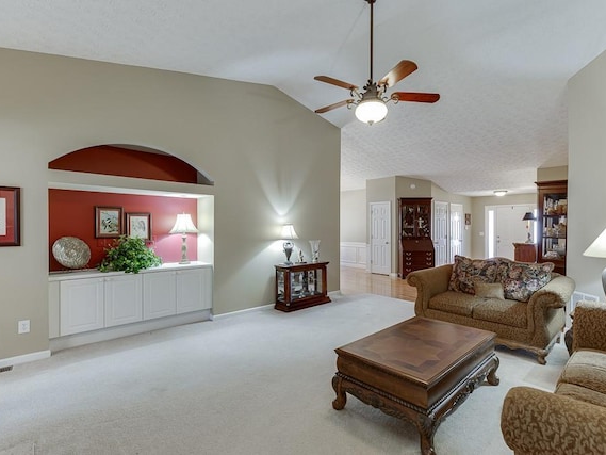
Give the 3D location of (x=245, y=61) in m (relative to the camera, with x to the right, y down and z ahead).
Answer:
(-0.72, -2.10, 3.96)

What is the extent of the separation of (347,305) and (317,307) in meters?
0.52

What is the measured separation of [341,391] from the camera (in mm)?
2245

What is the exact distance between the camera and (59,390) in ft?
8.63

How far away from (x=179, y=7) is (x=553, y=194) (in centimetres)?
655

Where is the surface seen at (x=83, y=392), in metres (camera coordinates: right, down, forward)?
(-1.78, 1.34, 2.58)

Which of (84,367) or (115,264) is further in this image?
(115,264)

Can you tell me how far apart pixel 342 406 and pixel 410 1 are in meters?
3.63

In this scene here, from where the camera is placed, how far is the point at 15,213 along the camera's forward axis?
3134 millimetres

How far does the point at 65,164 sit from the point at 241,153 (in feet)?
6.99

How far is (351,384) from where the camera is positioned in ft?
7.09

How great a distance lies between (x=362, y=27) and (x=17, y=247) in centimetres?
422

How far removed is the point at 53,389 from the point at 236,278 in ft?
7.88

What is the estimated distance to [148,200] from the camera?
14.5 feet

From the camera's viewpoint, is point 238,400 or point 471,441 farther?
point 238,400

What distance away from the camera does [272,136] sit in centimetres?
506

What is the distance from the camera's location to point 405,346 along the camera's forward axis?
2.30 m

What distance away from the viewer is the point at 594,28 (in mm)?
3008

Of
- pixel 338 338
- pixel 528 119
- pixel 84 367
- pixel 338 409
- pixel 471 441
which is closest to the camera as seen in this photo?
pixel 471 441

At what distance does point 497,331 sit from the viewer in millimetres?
3218

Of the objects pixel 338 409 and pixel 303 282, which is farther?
pixel 303 282

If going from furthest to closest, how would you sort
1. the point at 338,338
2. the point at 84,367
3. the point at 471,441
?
the point at 338,338 → the point at 84,367 → the point at 471,441

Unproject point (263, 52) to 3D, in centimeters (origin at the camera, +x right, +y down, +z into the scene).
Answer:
(-47, -211, 377)
